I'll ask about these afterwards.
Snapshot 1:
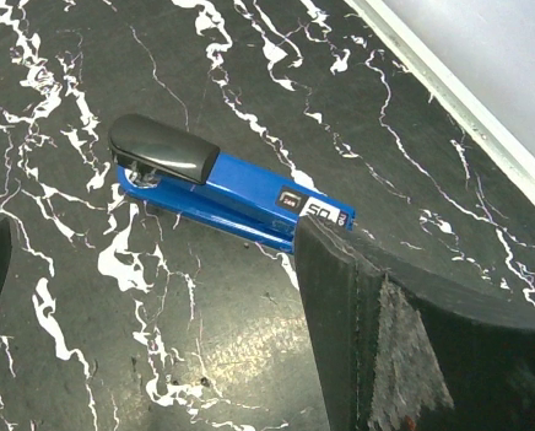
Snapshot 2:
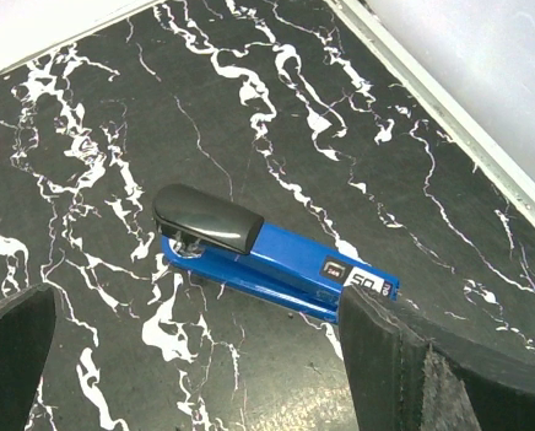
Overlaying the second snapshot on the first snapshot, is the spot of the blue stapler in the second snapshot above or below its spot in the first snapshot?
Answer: below
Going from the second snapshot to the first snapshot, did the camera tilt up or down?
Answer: down
